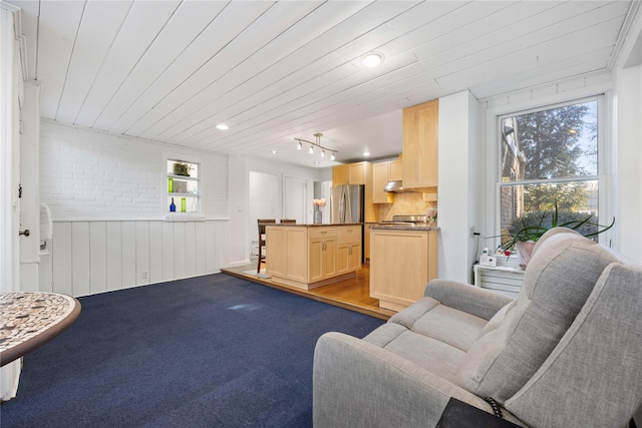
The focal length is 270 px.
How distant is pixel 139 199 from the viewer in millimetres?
4281

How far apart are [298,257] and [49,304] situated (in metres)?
2.95

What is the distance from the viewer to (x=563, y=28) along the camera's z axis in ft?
5.84

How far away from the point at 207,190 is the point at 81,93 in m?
2.47

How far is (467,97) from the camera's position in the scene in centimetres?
266

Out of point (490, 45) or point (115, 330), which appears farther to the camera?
point (115, 330)

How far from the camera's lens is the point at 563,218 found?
2547 millimetres

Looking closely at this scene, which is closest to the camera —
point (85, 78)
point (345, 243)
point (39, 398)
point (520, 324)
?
point (520, 324)

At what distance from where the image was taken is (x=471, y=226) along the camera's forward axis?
276 cm

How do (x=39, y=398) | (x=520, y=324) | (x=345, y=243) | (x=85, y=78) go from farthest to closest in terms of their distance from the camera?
(x=345, y=243)
(x=85, y=78)
(x=39, y=398)
(x=520, y=324)

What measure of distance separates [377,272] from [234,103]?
2465 mm

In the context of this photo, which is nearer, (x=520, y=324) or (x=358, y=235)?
(x=520, y=324)

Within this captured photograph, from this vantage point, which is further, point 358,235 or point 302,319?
point 358,235

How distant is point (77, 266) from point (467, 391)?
15.7 feet

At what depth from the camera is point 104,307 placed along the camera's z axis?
10.7 feet

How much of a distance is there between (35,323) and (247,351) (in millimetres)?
1609

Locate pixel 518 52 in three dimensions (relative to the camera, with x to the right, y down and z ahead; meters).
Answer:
(1.49, -1.22, 2.03)

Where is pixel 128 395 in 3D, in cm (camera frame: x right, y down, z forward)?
(-119, 112, 166)

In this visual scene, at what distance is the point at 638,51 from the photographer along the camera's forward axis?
68.9 inches

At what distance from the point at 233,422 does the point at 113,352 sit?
1432mm

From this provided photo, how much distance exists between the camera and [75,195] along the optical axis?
3.73 metres

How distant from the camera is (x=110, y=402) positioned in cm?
160

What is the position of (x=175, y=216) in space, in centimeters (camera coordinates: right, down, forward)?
(-254, 3, 467)
